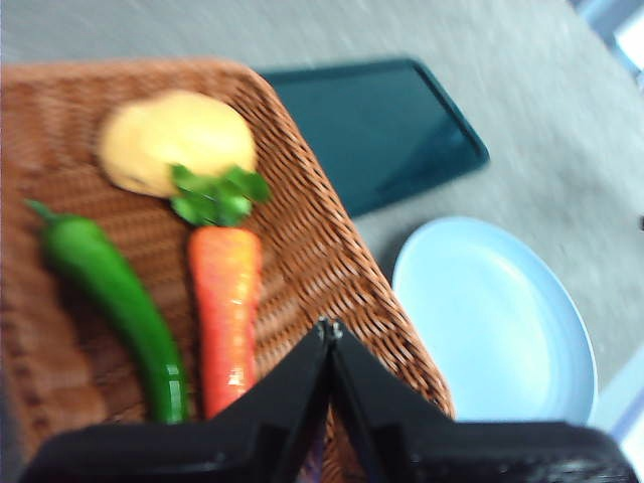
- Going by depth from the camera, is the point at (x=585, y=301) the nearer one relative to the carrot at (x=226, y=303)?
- no
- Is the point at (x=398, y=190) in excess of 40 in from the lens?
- no
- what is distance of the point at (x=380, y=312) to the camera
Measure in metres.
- The depth is 0.285 m.
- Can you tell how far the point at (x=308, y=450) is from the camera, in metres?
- 0.095 m or so.
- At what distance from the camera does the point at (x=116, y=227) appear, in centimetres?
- It's 28.7 cm away.
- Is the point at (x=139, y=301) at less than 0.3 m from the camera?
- yes
